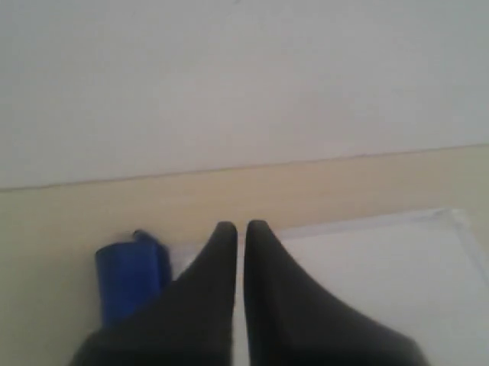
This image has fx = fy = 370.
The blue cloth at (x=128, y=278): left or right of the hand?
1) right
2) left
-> 2
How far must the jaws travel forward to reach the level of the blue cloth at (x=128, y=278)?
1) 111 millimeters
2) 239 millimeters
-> 2
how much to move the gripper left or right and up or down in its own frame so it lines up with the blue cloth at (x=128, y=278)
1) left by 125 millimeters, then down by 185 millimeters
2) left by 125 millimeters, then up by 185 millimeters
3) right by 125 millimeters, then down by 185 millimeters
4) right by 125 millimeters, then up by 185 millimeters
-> 1
